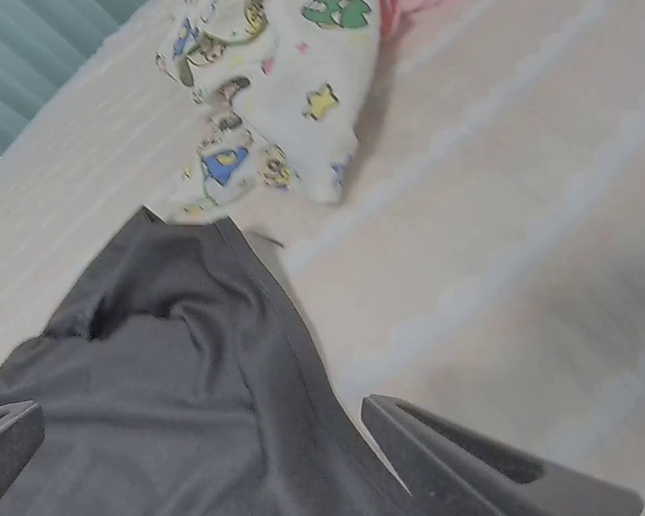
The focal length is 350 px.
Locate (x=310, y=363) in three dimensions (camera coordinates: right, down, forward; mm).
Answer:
(-4, 53, 180)

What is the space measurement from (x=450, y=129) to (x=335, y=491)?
0.21 metres

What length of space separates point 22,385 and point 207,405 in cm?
23.0

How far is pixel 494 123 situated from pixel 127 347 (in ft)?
0.94

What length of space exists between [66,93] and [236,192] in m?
0.91

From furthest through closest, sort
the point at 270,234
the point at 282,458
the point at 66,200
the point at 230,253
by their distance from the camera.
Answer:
the point at 66,200, the point at 270,234, the point at 230,253, the point at 282,458

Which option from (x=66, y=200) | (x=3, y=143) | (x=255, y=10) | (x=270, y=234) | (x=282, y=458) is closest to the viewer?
(x=282, y=458)

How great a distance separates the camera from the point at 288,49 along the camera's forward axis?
205mm

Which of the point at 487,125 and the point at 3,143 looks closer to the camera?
the point at 487,125

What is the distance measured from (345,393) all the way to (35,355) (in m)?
0.30

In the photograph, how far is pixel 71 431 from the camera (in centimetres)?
20.9

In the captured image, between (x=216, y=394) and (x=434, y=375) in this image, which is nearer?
(x=434, y=375)

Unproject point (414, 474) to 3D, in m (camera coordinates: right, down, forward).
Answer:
(0.024, 0.049, 0.079)

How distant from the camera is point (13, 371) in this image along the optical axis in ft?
0.86

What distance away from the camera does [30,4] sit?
802 millimetres

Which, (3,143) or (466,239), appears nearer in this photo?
(466,239)

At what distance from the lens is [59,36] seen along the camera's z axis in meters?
0.95

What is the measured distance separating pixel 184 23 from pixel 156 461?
1.358 feet

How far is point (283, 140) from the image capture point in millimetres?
215

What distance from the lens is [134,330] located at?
0.23 m

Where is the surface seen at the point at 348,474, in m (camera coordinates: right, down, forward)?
(0.017, 0.096, 0.151)

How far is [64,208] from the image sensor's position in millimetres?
388

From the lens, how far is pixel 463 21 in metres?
0.26
